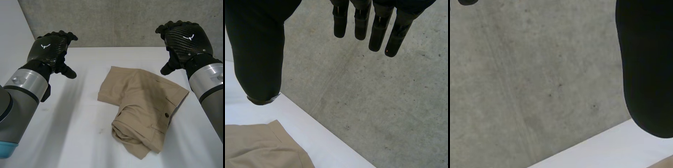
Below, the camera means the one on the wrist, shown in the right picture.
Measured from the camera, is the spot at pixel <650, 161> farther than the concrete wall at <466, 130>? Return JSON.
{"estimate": false}
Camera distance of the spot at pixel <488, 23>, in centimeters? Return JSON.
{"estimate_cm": 69.1}
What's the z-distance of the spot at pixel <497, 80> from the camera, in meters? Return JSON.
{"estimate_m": 0.702}
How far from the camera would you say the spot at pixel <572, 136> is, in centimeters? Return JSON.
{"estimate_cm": 78.8}
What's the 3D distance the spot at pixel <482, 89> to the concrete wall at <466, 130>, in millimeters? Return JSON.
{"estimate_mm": 109}
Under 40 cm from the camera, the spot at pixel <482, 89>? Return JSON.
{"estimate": false}
